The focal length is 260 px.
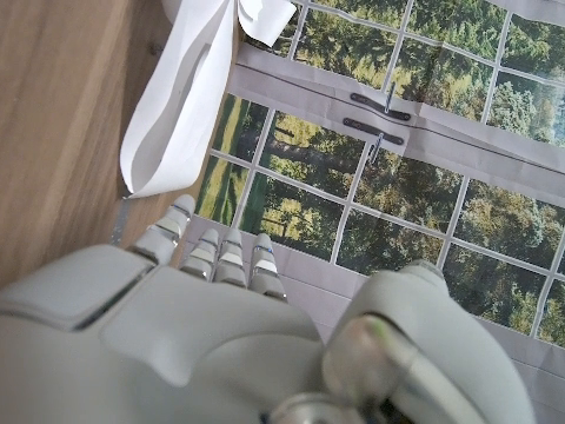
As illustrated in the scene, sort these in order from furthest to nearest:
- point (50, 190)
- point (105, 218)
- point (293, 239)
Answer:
point (293, 239) → point (105, 218) → point (50, 190)

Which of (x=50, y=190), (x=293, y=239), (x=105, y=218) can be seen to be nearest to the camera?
(x=50, y=190)

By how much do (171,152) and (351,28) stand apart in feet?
1.636

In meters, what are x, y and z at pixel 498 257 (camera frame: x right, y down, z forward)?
(0.416, 0.082, 0.520)

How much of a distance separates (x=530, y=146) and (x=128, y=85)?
2.219ft

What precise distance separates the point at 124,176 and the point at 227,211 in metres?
0.298

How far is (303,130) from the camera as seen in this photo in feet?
1.742

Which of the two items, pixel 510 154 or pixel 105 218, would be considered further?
pixel 510 154

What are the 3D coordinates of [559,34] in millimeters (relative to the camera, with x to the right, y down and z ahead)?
(554, -327, 559)

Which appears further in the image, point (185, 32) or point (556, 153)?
point (556, 153)

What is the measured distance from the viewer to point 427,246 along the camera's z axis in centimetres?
52.5

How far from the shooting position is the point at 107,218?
19.7 cm

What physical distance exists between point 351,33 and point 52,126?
570 millimetres

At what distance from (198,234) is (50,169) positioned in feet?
1.169

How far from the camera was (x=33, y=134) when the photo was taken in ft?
0.391

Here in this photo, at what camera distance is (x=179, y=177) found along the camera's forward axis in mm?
253

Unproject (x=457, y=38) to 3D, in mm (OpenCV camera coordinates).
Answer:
(348, -320, 549)

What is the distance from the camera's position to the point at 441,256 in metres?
0.522

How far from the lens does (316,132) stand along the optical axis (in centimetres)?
53.2

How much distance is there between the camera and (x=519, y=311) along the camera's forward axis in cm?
51.3

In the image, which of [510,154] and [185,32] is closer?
[185,32]

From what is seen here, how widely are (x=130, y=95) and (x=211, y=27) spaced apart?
0.093 metres

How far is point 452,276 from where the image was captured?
52.0 centimetres
